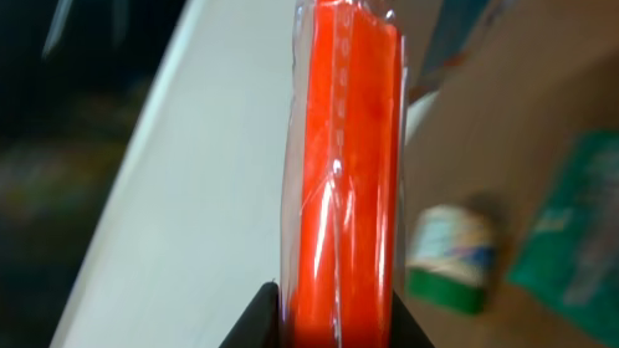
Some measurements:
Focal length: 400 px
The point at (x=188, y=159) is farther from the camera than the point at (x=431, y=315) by 259 mm.
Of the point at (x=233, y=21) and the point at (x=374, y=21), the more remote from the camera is the point at (x=233, y=21).
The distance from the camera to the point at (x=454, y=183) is 423 mm.
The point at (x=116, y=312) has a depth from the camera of 716 mm.
